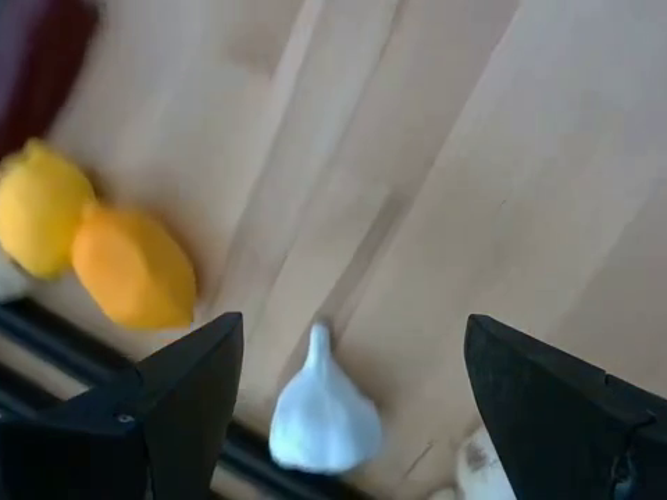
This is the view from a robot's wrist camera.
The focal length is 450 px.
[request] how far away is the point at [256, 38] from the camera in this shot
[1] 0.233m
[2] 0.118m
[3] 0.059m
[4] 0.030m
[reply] 1
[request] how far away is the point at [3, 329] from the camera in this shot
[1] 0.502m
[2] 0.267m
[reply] 2
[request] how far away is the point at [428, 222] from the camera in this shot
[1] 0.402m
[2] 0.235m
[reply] 2
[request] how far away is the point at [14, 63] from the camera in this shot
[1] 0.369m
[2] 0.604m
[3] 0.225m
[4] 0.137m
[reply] 3
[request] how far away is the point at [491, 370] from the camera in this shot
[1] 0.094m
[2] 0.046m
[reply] 1
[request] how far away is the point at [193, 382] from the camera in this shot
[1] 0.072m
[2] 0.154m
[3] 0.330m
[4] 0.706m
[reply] 1
